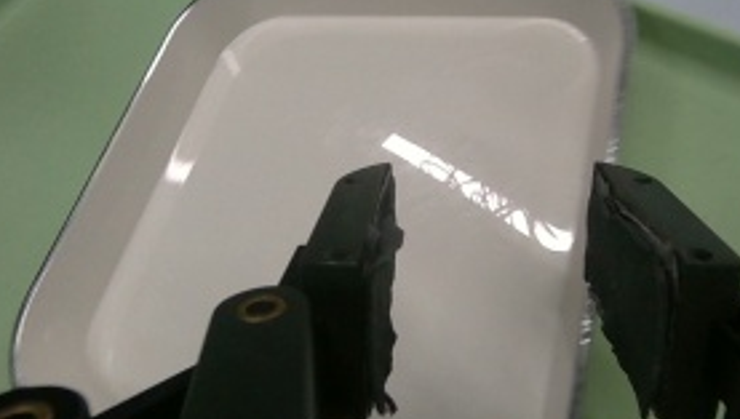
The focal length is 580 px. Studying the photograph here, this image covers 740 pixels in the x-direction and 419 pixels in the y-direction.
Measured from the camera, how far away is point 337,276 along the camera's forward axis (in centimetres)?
7.5

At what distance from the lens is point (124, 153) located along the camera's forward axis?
209 mm

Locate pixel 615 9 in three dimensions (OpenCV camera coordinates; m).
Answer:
(0.067, -0.055, 0.149)

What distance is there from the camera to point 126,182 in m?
0.20

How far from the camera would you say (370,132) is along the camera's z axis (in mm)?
176

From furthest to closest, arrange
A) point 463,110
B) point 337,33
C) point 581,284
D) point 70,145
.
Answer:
point 70,145 > point 337,33 > point 463,110 > point 581,284

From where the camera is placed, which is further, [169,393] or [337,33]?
[337,33]

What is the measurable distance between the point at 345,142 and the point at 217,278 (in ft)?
0.18

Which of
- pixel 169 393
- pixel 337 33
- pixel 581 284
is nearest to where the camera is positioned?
pixel 169 393

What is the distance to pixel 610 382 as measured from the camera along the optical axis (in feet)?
0.41

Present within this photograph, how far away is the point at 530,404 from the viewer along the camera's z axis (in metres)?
0.13

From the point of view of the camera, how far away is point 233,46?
0.21 m

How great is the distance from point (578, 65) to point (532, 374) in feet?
0.28

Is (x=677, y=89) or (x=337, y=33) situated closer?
(x=677, y=89)

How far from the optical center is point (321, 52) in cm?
19.7

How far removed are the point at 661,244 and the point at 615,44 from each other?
3.85 inches

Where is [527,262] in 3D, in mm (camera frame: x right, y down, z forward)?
(39, 13, 141)

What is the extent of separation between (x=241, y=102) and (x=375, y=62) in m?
0.05

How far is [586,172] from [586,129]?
0.51 inches

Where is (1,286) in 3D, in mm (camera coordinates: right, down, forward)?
(-122, 25, 210)

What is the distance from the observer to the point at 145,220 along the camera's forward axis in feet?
0.64

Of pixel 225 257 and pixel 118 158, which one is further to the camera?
pixel 118 158

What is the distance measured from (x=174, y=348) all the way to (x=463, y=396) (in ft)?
0.28
